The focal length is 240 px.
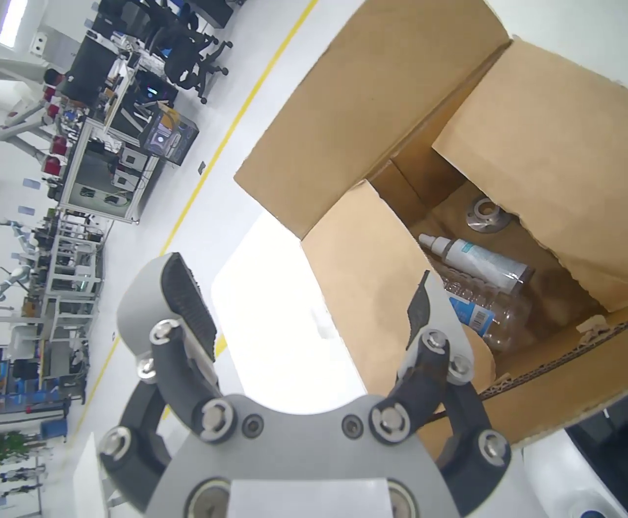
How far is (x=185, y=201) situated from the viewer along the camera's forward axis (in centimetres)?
238.8

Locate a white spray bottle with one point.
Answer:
[475, 256]

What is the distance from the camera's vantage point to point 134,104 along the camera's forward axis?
240.7 cm

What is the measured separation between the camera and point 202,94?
257.5 centimetres

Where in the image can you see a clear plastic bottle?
[495,310]

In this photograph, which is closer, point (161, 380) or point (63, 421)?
point (161, 380)

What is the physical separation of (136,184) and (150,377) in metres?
3.67

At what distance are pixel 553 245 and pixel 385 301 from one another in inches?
5.68

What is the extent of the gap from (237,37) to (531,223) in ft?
11.01

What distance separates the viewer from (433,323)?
0.09 metres

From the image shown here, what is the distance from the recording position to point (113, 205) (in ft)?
9.67

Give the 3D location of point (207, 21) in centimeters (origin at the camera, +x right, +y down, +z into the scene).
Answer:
(-133.4, -324.6, 292.5)

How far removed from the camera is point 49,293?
349.3 centimetres

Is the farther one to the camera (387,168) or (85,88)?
(85,88)

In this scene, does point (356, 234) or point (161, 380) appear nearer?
point (161, 380)

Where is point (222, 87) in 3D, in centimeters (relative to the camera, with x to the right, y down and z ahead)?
(-86.4, -181.2, 234.7)

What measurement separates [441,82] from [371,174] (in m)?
0.11

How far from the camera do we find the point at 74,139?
101.88 inches

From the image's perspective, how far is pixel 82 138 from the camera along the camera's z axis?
92.79 inches

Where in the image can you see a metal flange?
(485, 213)
